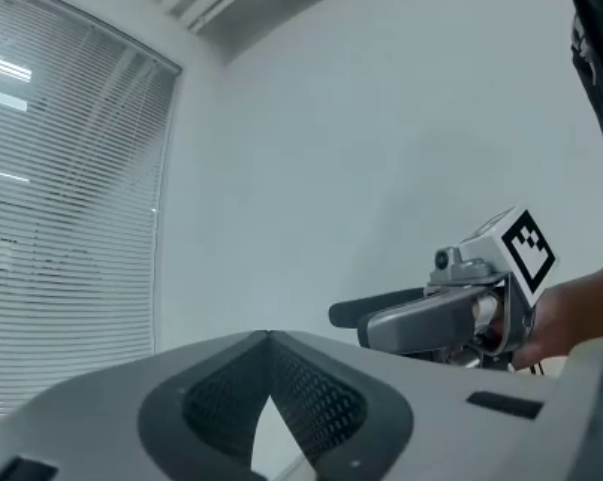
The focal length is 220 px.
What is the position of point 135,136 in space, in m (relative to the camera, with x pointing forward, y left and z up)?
(0.790, 0.741, 0.461)

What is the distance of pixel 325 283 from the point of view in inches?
31.06

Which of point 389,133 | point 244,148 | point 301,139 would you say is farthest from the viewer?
point 244,148

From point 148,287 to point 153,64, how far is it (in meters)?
1.154

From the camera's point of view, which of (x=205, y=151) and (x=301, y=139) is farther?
(x=205, y=151)

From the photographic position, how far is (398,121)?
0.707 m

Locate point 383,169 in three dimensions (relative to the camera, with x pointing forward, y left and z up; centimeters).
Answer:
(72.5, -28.2, 23.6)

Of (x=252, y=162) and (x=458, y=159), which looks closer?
(x=458, y=159)

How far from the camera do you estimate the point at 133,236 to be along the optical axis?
2.566 feet

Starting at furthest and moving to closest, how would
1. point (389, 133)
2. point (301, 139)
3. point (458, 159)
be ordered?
point (301, 139) → point (389, 133) → point (458, 159)

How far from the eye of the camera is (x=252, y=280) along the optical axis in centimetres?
93.8

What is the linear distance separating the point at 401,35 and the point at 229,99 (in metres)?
0.987

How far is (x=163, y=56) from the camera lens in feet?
2.841

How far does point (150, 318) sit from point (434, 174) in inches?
46.68

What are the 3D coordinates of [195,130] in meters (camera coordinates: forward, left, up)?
(1.071, 0.580, 0.605)

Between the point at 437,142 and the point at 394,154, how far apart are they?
5.80 inches

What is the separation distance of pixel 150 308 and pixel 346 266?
0.802 m

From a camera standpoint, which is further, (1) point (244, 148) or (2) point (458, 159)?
(1) point (244, 148)

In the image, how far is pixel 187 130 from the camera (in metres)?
1.029

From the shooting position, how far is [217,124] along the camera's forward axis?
3.886 feet

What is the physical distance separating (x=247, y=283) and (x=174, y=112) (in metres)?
0.958

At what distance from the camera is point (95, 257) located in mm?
638

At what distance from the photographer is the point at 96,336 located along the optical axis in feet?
1.978
